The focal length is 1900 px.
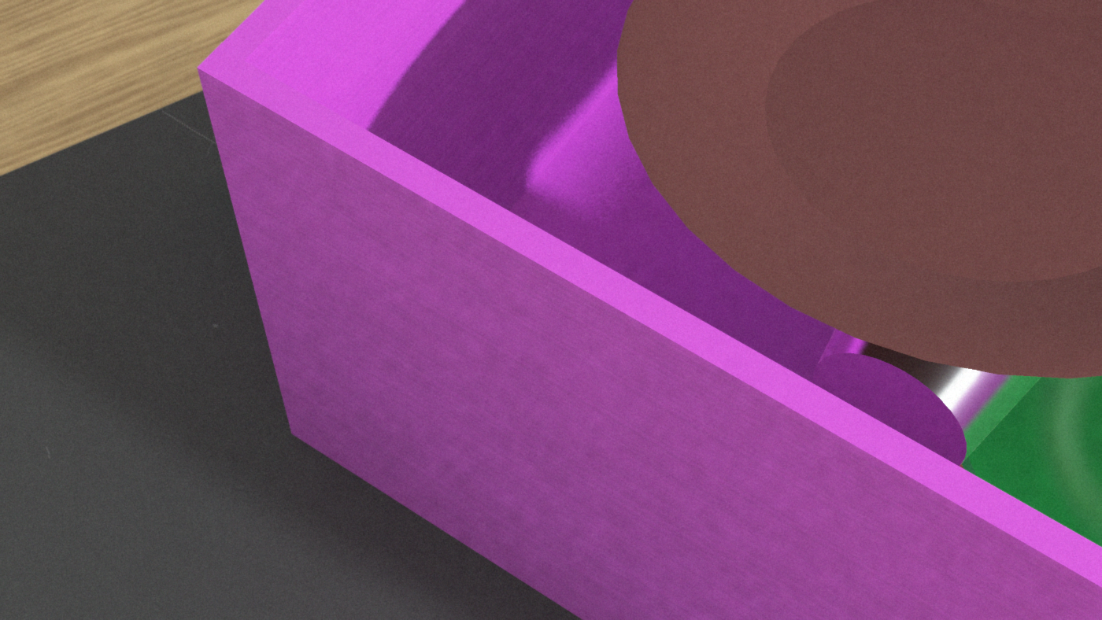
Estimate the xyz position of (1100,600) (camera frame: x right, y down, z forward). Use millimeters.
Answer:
(133, 71, 461)

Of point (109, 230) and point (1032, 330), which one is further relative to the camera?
point (109, 230)

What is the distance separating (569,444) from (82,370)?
0.251 m

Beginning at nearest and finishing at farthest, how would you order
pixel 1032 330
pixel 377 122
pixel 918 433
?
pixel 1032 330
pixel 918 433
pixel 377 122

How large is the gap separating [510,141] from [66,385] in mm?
198

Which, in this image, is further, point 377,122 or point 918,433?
point 377,122

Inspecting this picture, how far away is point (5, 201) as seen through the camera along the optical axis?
31.05 inches

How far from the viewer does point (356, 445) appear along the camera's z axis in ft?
2.281

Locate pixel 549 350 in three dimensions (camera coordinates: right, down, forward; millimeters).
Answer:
(-1, 12, 541)

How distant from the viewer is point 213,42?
174.6 centimetres

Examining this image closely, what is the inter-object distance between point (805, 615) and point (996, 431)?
0.423 ft

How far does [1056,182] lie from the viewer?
0.583 meters

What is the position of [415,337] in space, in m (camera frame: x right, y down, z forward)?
(-0.042, 0.009, 0.591)

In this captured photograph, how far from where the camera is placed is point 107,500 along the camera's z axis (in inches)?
28.15

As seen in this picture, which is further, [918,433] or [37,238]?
[37,238]

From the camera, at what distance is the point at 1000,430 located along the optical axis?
661mm

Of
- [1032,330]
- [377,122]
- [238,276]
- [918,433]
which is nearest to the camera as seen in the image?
[1032,330]

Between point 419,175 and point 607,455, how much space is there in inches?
4.24

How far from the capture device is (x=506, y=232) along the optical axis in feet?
1.679

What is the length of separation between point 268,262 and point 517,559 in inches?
5.77

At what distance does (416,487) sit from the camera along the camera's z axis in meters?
0.690

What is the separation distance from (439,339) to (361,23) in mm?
102

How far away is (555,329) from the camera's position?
52.9 cm
